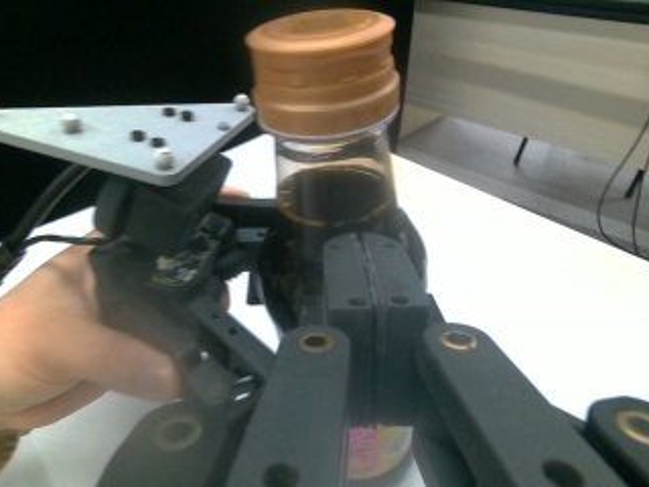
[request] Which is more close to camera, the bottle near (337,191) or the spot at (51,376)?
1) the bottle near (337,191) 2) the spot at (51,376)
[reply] 1)
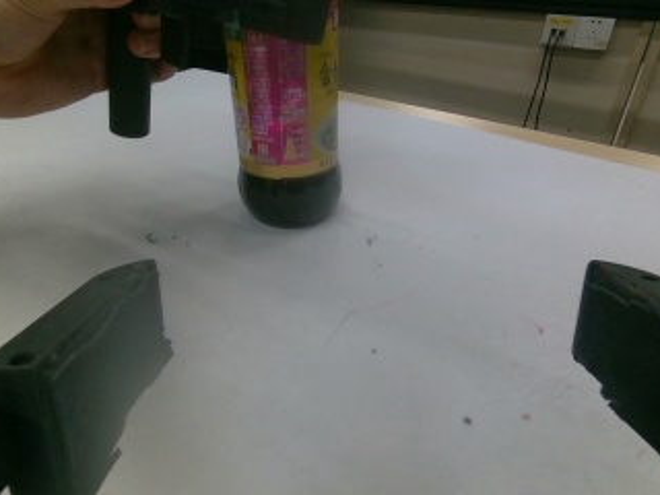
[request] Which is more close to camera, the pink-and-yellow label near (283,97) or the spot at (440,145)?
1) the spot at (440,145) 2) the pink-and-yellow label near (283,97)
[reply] 2)
